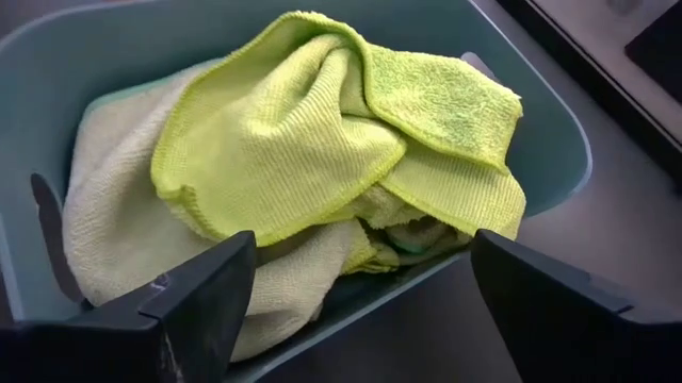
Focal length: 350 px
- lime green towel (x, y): x=320, y=117
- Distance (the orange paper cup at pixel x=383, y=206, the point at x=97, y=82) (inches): Not in view.
